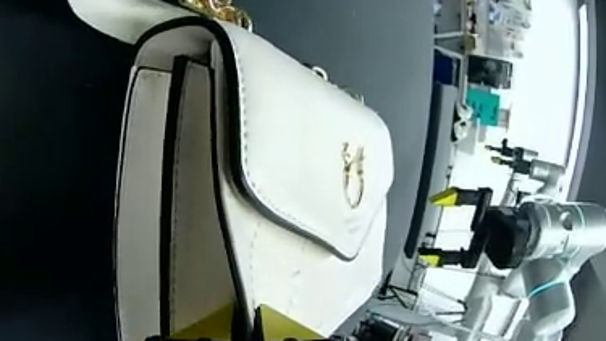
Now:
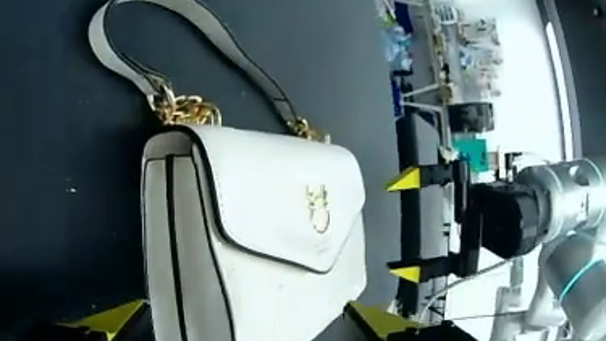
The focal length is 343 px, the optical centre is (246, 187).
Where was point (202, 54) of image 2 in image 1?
hidden
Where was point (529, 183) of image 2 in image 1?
[528, 216]
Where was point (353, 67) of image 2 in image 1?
[412, 81]
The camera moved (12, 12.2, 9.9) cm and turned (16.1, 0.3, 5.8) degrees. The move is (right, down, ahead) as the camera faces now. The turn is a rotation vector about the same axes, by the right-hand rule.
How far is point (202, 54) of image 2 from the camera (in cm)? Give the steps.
Same point in image 1: hidden, so can't triangulate
Depth ~ 21.7 cm
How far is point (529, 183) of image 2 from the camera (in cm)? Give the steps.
Same point in image 1: (528, 216)
Lens distortion: too large to triangulate
Depth ~ 30.5 cm
